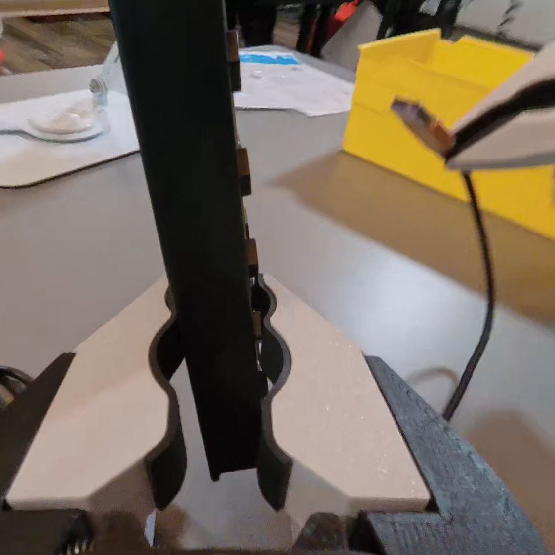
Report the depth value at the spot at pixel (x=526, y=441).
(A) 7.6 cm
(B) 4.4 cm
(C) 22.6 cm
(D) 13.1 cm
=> C
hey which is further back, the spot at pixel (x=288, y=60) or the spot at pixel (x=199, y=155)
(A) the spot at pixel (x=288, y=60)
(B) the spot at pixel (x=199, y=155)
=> A
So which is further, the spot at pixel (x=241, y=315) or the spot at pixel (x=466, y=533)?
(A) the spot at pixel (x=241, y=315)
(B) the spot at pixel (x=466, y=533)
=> A
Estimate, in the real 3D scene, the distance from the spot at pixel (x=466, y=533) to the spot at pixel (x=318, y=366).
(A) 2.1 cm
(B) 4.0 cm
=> B
